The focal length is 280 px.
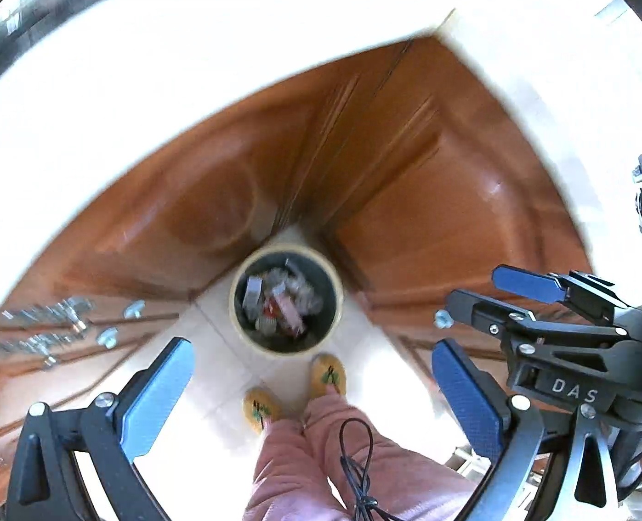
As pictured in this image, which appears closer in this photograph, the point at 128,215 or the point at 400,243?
the point at 128,215

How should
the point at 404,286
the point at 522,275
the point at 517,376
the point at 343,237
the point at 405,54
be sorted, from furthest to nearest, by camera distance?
the point at 343,237 → the point at 404,286 → the point at 405,54 → the point at 522,275 → the point at 517,376

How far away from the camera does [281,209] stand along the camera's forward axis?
542 millimetres

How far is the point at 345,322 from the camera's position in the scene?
81.2 cm

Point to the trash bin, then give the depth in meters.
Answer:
[286, 301], 0.686 meters

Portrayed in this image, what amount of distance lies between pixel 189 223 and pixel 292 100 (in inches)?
6.18

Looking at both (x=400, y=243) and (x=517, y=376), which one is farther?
(x=400, y=243)

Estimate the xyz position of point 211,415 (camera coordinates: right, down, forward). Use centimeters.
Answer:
(-31.6, 45.2, 69.1)

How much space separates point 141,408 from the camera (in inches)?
2.41

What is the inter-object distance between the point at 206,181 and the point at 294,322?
0.53 metres

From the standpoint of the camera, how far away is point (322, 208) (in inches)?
24.44

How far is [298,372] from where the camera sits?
77.9 centimetres

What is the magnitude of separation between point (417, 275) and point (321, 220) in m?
0.29

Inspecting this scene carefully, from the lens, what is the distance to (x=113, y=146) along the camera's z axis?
0.254 feet

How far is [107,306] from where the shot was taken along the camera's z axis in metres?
0.25

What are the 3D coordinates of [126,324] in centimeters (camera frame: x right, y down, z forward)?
(-30.5, 10.2, 36.1)

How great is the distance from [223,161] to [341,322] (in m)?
0.67

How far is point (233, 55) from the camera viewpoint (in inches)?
3.43

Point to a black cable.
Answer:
[360, 478]
